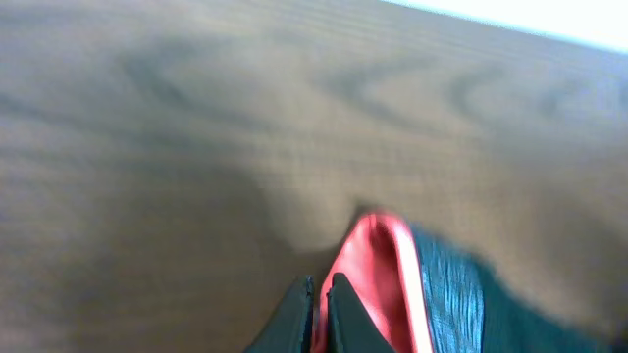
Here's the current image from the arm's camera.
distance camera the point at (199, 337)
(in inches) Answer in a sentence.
The camera sees the point at (199, 337) at a depth of 4.6 inches.
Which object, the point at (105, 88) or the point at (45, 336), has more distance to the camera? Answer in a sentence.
In terms of distance to the camera, between the point at (105, 88) and the point at (45, 336) the larger belongs to the point at (105, 88).
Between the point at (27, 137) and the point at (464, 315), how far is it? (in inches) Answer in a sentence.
Measured in 3D, the distance from the point at (464, 315) to the point at (27, 137) is 8.1 inches.
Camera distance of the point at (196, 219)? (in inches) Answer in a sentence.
The camera depth at the point at (196, 219) is 5.3 inches.
